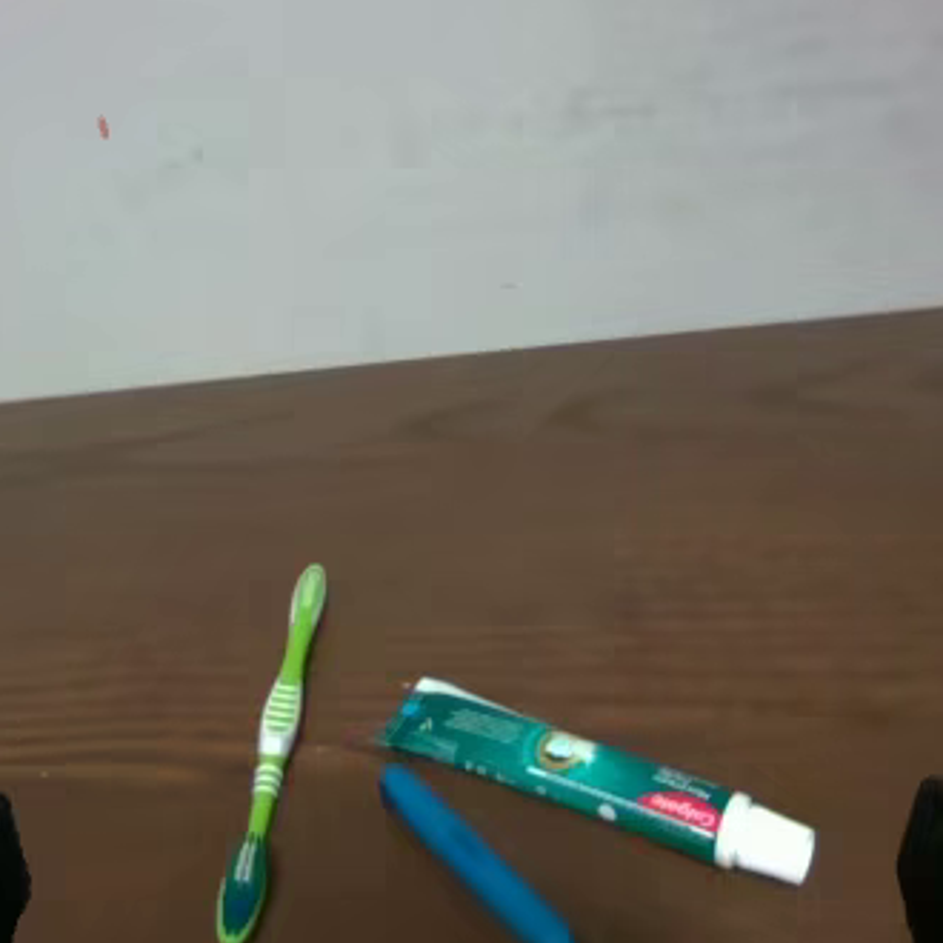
<question>How far is the teal toothpaste tube seen at (x=452, y=727) from the blue razor seen at (x=410, y=798)? Report lengths in centimeters. Answer in JSON.</question>
<answer>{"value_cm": 3.2}</answer>
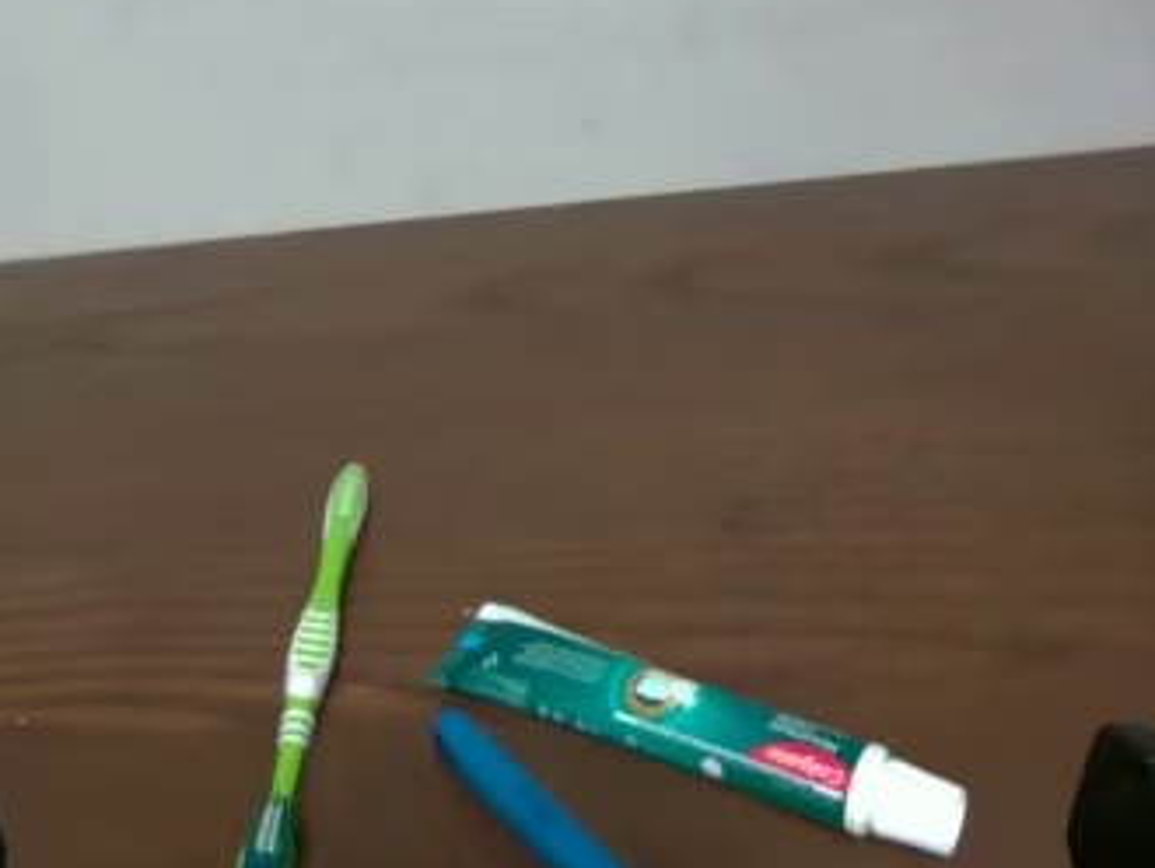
<question>How far is the blue razor seen at (x=502, y=782) from the toothbrush seen at (x=267, y=855)? Report lengths in centimeters. Answer in JSON.</question>
<answer>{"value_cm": 5.9}</answer>
